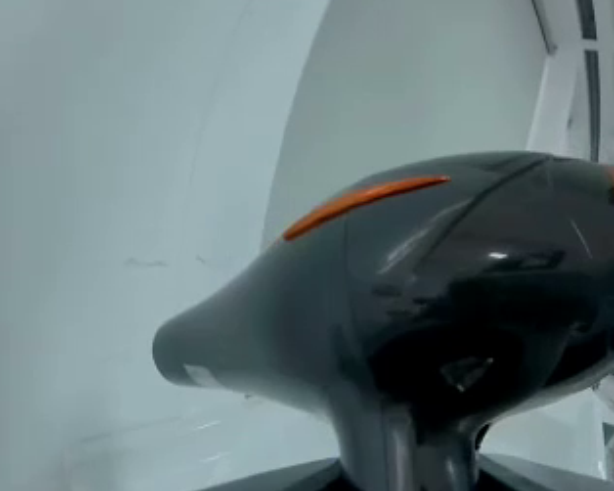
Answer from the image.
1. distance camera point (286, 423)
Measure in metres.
around 0.393 metres
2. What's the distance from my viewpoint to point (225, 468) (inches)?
around 11.5 inches
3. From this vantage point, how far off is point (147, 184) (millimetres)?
around 305 millimetres
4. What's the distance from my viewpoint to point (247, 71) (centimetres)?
around 34.0 centimetres
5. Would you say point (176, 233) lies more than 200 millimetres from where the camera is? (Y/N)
Y
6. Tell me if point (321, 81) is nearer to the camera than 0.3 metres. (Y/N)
N
